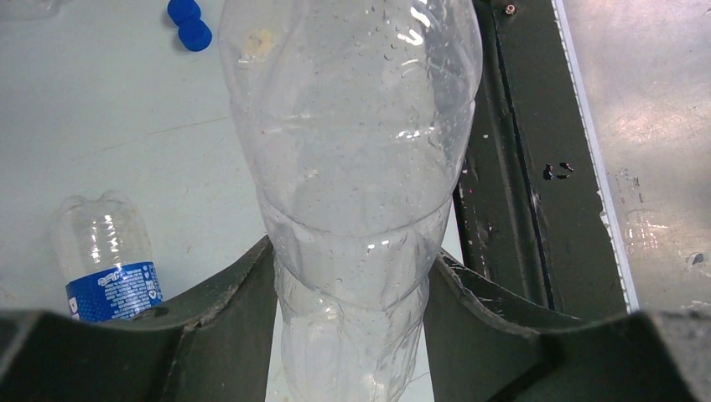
**What distance separates the spot at pixel (535, 247) from the spot at pixel (411, 152)? Give it in meters. A rough figure will do. Tell me briefly.**
Roughly 0.27 m.

**Is the spot at pixel (174, 119) out past 0.5 m from the camera?**
No.

**Can you tell me which is farther away, the spot at pixel (66, 81) or the spot at pixel (535, 247)? Answer in a sentence.**
I'd go with the spot at pixel (66, 81).

